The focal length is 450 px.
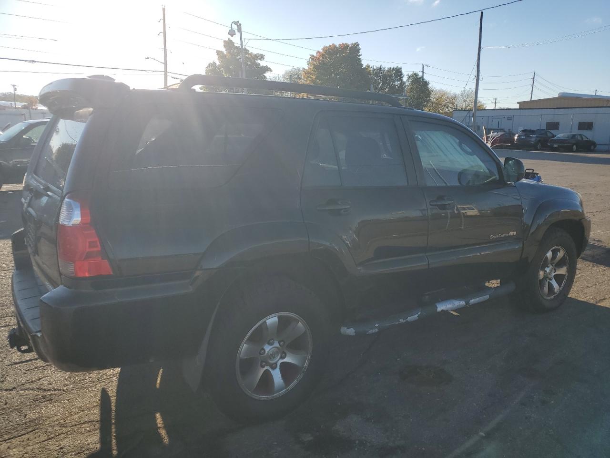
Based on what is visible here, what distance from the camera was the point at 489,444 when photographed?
2.56 metres

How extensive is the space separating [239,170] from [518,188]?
270 centimetres

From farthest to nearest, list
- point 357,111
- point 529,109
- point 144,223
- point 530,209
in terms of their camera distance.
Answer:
1. point 529,109
2. point 530,209
3. point 357,111
4. point 144,223

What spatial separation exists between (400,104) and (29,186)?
285 centimetres

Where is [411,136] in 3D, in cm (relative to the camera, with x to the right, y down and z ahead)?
(80, -70, 344)

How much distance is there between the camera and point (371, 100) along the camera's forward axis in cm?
363

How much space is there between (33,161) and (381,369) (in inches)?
118

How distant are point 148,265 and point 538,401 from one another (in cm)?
259

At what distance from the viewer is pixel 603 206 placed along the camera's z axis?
10461 mm

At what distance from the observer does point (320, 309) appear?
2.81m

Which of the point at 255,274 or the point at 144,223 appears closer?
the point at 144,223

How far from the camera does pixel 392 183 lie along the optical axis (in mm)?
3242

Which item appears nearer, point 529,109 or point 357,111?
point 357,111

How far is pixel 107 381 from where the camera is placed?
3.21 metres

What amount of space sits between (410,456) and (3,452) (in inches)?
86.5

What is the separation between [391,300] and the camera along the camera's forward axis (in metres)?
3.30

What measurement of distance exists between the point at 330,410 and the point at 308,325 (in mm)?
586

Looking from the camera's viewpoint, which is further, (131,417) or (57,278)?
(131,417)

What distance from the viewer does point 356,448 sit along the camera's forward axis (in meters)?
2.53

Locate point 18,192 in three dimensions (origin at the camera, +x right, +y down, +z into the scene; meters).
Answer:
(-7.51, -0.97, 11.91)

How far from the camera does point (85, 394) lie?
302 cm

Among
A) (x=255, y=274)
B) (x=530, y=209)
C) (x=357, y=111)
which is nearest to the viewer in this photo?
(x=255, y=274)

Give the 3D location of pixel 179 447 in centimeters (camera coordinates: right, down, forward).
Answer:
(-69, 121, 252)
